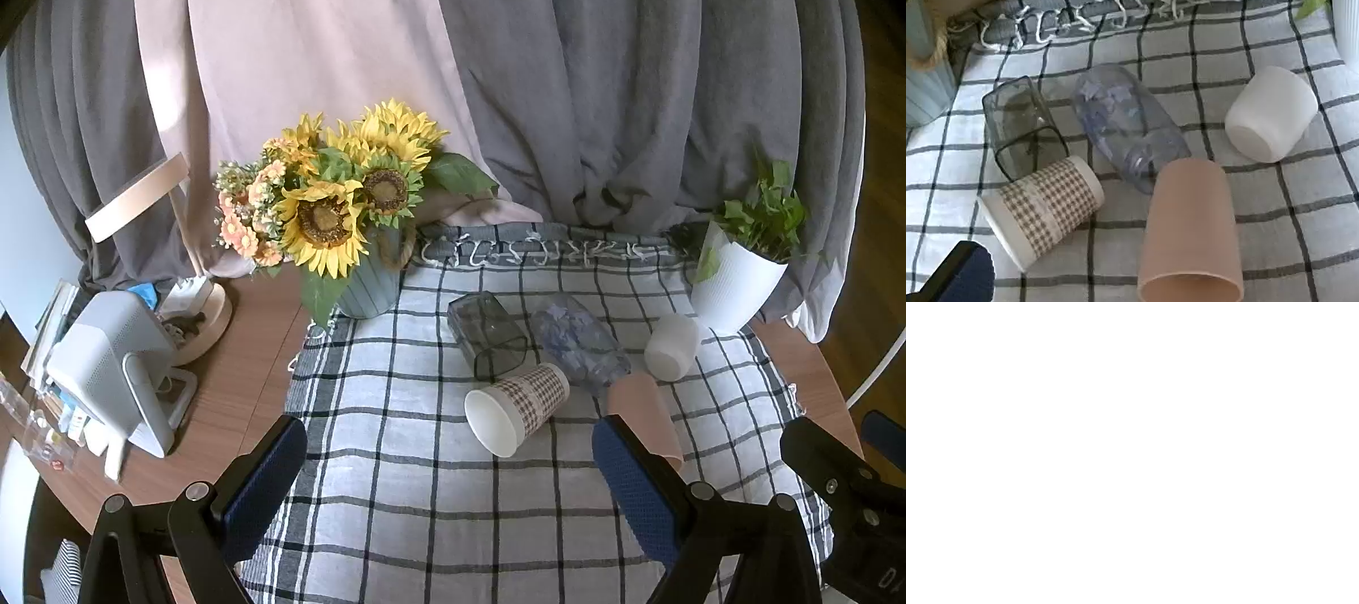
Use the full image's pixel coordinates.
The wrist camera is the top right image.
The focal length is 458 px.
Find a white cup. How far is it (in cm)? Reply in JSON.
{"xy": [1272, 112], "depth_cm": 37.4}
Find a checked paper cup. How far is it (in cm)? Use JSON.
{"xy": [1041, 209], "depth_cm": 33.9}
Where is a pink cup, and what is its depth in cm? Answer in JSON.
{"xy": [1192, 238], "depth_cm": 29.8}
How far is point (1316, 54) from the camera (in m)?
0.49
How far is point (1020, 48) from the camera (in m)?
0.57
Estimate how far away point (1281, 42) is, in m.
0.51
